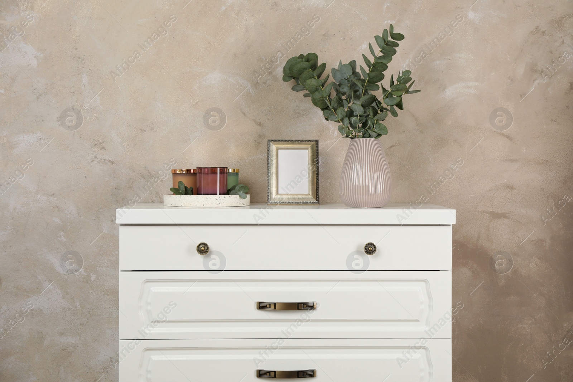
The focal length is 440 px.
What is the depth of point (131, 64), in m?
1.336
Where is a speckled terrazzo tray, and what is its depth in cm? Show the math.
Location: (206, 200)
Edge pixels: (163, 200), (249, 201)
Apparent span = √((249 − 163)² + (201 − 200)²) = 86 px
Actual span ≈ 22.2 cm
Distance from the camera = focal length × actual span ÷ apparent span = 440 × 22.2 ÷ 86 = 113.6 cm
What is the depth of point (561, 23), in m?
1.350
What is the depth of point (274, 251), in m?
1.038
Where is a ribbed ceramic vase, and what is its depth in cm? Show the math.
Location: (365, 174)
Edge pixels: (365, 138), (365, 207)
Apparent span = 207 − 138 = 69 px
Actual span ≈ 17.6 cm
Distance from the camera = focal length × actual span ÷ apparent span = 440 × 17.6 ÷ 69 = 112.2 cm
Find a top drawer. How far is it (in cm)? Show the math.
Location: (284, 248)
Edge pixels: (119, 248), (449, 248)
Apparent span = 449 − 119 = 330 px
Actual span ≈ 78.0 cm
Distance from the camera = focal length × actual span ÷ apparent span = 440 × 78.0 ÷ 330 = 104.0 cm
